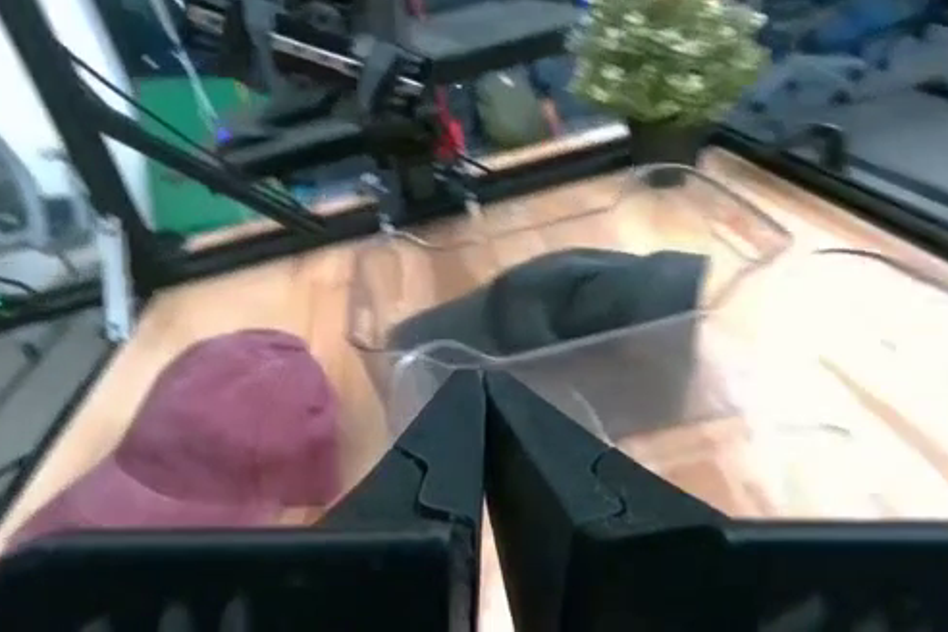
Operator: how much further forward from the fingertips to the maroon hat
Robot: Looks like 23.3 cm.
Operator: My hand camera: how far up or down to the maroon hat from my aim?
Robot: Nudge it 18.3 cm down.
Operator: What's the left-right separation from the fingertips to the maroon hat?
Robot: Something like 14.2 cm left.
